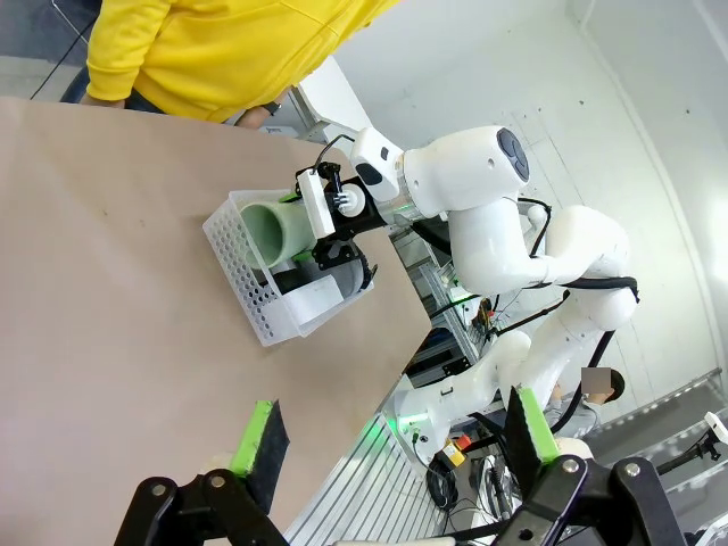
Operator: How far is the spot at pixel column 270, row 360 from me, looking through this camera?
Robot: about 555 mm
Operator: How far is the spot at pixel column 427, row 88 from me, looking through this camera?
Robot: about 2792 mm
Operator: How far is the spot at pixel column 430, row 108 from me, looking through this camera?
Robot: about 2832 mm
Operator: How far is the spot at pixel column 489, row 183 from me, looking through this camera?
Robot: about 411 mm
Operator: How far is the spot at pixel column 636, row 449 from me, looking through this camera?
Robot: about 2311 mm
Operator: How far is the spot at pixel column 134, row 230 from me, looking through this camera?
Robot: about 439 mm
